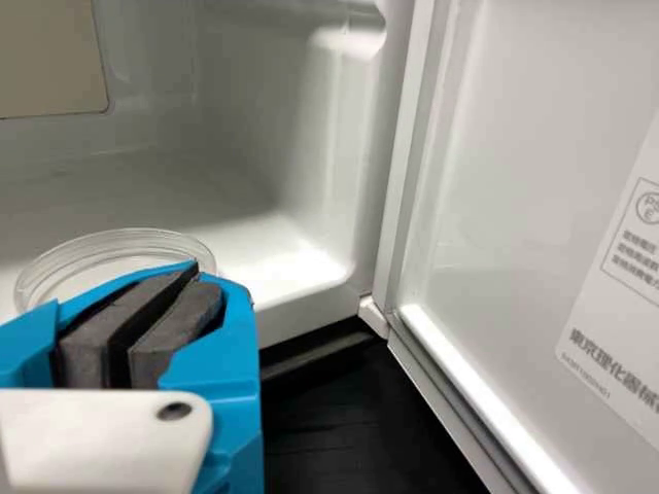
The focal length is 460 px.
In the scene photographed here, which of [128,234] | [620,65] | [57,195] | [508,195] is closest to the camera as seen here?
[620,65]

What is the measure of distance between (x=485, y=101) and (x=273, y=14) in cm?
20.5

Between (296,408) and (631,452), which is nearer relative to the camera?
(631,452)

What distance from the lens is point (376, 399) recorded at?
32.5cm

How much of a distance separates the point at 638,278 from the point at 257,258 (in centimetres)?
22.7

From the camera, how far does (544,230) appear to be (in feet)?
0.554

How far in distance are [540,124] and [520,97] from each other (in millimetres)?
14

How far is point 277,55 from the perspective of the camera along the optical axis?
1.097 ft

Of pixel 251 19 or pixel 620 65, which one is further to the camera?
pixel 251 19

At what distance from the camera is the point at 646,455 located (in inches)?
5.72

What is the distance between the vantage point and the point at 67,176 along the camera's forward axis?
412 mm

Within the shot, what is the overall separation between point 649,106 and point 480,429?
166mm

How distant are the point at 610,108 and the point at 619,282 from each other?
0.053 metres

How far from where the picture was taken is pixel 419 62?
0.219 m

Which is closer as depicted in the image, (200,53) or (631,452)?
(631,452)

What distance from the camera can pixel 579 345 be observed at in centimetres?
16.4

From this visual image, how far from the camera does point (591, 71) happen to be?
14.2cm

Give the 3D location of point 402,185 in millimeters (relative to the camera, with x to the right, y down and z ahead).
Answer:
(42, -32, 251)

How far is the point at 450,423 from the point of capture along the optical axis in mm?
261

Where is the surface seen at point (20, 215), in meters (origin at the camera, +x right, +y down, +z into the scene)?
(-0.230, -0.021, 0.350)

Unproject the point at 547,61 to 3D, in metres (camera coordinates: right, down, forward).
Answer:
(0.075, -0.062, 0.157)

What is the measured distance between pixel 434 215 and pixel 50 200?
309 millimetres

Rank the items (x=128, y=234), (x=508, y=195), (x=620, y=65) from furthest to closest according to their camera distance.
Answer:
(x=128, y=234)
(x=508, y=195)
(x=620, y=65)
